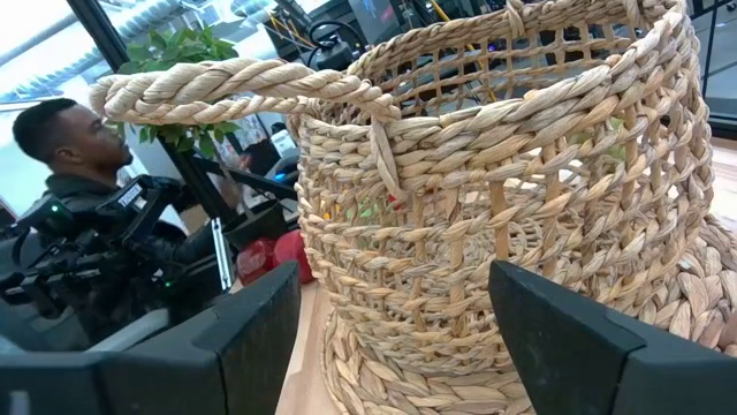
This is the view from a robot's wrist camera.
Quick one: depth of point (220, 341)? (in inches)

2.4 inches

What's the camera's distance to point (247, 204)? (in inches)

29.9 inches

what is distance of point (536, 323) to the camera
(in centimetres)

8.3 centimetres

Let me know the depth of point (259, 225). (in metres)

0.664 metres

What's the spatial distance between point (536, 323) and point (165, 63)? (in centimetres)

61.0 centimetres

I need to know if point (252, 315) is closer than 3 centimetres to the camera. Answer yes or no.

no

